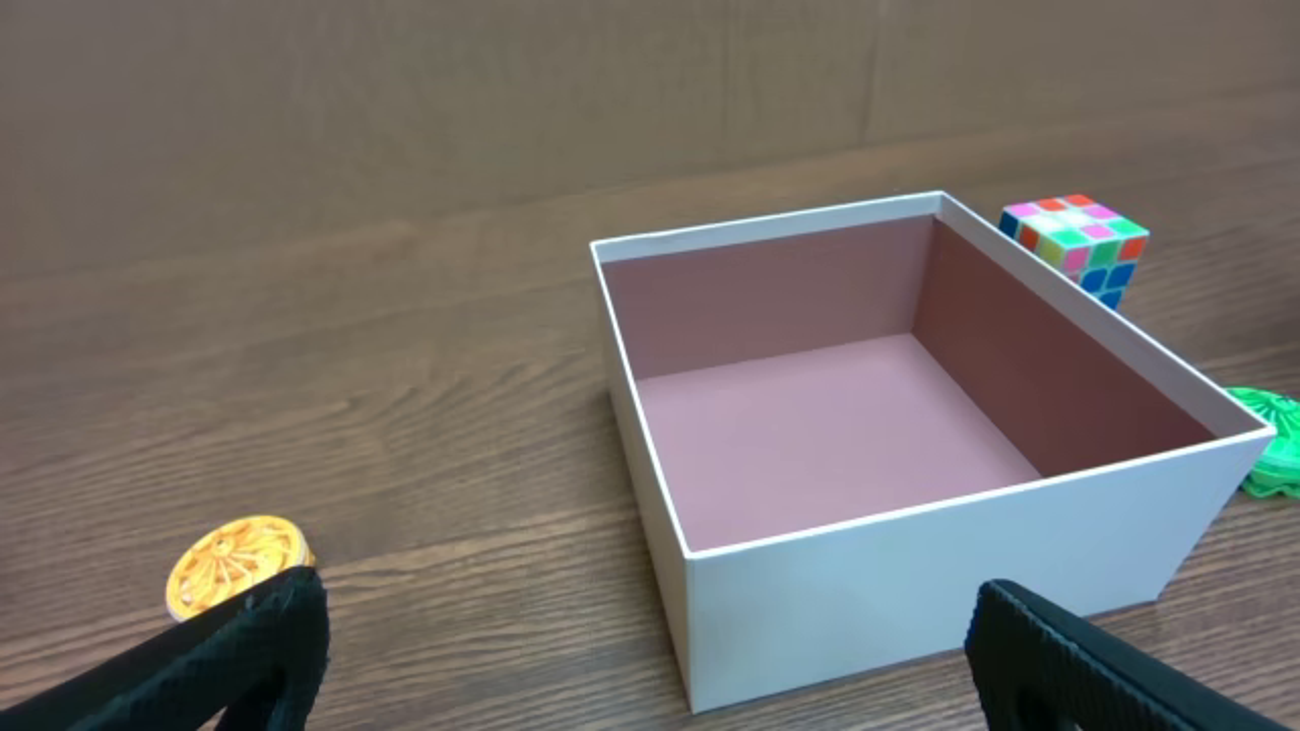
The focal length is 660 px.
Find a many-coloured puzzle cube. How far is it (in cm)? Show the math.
Pixel: (1081, 236)
Edges: (1032, 202), (1132, 271)
Size in the image = √((1132 - 1032)² + (271 - 202)²) = 121 px
True size ≈ 6.8 cm
Distance from the camera = focal length × true size / size in the image = 660 × 6.8 / 121 = 37.1 cm
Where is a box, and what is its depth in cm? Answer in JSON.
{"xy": [915, 429], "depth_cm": 33.5}
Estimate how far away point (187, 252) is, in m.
0.54
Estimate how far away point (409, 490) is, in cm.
32.1
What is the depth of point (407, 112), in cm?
51.7
